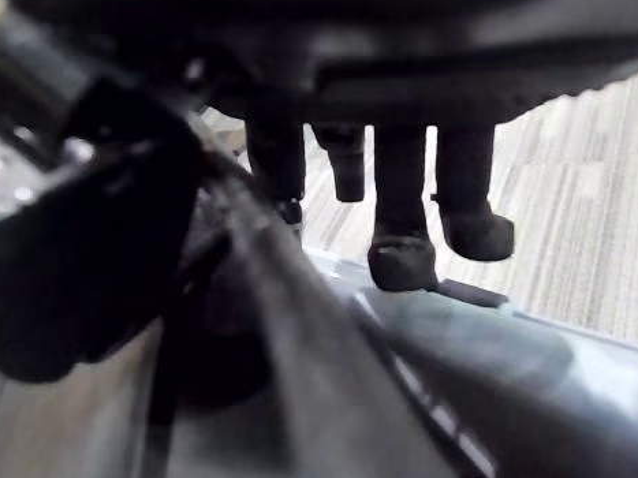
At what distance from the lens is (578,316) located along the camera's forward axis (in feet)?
2.04

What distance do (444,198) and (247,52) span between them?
0.07 metres

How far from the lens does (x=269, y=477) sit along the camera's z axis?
0.270 ft

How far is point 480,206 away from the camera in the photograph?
0.363 ft

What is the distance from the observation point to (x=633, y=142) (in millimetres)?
732

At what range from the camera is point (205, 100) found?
6.1cm

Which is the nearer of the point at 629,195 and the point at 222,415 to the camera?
the point at 222,415

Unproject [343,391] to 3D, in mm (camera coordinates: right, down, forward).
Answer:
(5, 31, 85)

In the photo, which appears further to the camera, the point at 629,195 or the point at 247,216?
the point at 629,195

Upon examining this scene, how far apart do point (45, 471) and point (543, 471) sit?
4.37 inches

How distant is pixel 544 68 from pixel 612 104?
963mm

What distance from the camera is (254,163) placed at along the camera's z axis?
0.380 feet

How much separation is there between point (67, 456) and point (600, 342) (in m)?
0.14

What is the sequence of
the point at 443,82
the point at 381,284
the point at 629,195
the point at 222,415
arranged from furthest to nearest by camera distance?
the point at 629,195
the point at 381,284
the point at 222,415
the point at 443,82

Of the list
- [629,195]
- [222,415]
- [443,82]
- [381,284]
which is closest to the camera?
[443,82]

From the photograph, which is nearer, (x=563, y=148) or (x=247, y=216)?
(x=247, y=216)

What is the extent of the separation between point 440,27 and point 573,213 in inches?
31.35

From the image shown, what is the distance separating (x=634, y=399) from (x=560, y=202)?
749mm

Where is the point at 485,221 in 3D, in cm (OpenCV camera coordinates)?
(4.6, -0.4, 11.2)

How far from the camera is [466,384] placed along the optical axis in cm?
11.1

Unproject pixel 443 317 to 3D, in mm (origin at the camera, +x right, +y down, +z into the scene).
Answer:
(37, 24, 124)

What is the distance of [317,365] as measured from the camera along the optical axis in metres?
0.09

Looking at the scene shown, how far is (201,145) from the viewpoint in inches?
2.56
